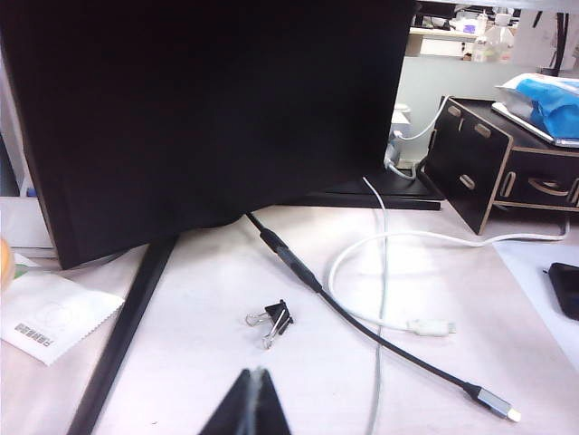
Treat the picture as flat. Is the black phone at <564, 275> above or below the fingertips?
above

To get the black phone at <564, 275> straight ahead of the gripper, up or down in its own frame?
down

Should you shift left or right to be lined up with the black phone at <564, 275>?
right

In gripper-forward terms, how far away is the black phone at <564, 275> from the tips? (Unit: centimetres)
27.0

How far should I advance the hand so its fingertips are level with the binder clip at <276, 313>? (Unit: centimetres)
17.7

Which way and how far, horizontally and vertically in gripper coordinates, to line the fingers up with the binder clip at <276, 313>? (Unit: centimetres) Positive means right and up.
[-0.9, -13.8]

